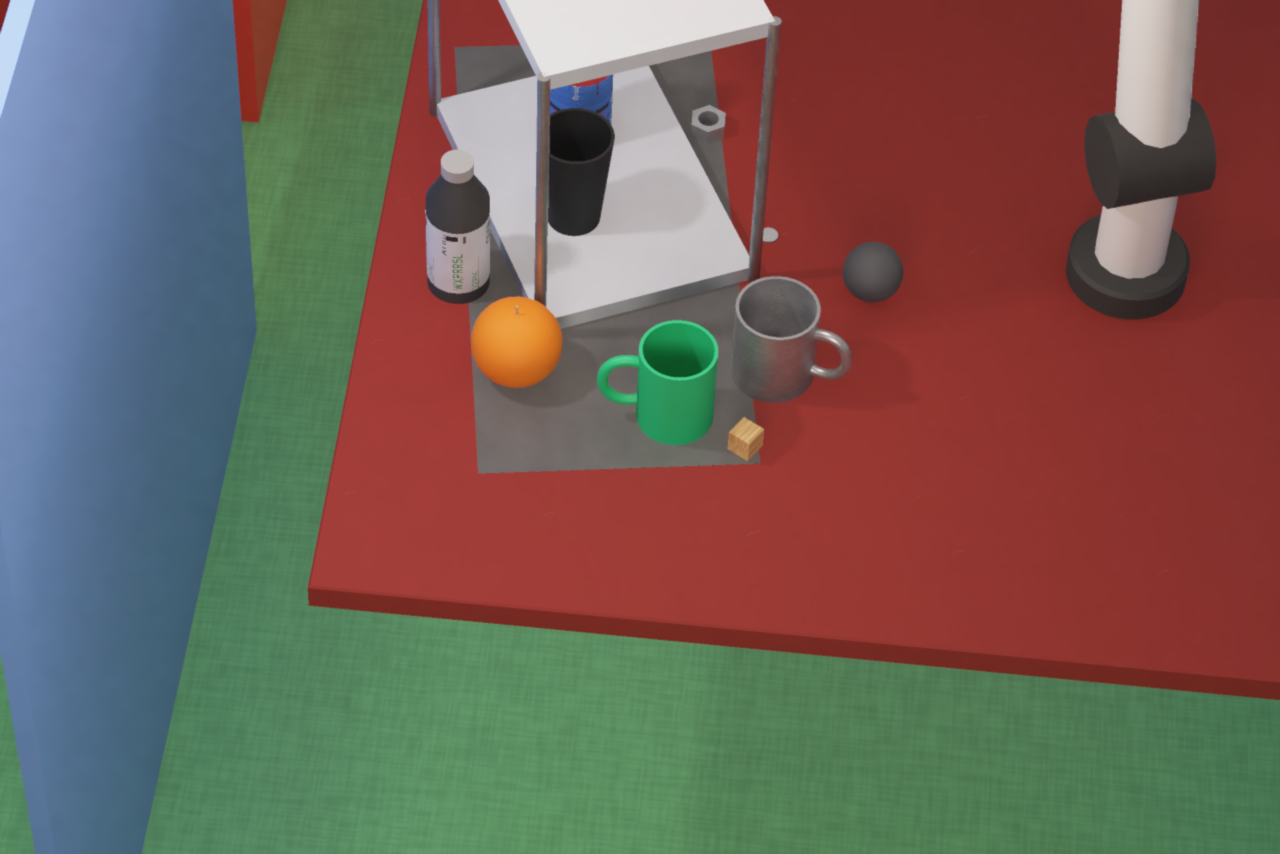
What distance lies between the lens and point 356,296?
15.106 feet

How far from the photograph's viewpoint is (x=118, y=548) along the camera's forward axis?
3738 mm

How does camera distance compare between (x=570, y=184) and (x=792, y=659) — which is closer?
(x=570, y=184)

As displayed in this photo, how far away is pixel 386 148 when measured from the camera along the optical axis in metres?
4.771

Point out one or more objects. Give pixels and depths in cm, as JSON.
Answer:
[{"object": "block", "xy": [745, 438], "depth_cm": 328.6}, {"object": "nut", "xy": [710, 118], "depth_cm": 357.0}]

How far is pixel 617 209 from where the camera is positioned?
347.5cm

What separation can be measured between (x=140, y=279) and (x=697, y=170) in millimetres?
607

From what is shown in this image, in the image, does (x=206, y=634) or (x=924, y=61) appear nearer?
(x=924, y=61)

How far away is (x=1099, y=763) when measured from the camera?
4183mm

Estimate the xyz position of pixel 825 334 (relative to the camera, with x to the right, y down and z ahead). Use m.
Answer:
(0.167, -0.083, 3.302)

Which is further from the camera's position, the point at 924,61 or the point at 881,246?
the point at 924,61

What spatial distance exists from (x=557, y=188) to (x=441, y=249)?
0.126 meters

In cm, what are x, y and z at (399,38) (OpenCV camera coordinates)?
(-32.2, -52.1, 490.3)

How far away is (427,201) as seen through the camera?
10.961 feet

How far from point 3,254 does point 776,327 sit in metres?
0.733

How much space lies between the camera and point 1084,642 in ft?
10.451

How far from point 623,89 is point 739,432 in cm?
45.4

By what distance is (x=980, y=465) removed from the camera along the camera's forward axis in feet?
10.859
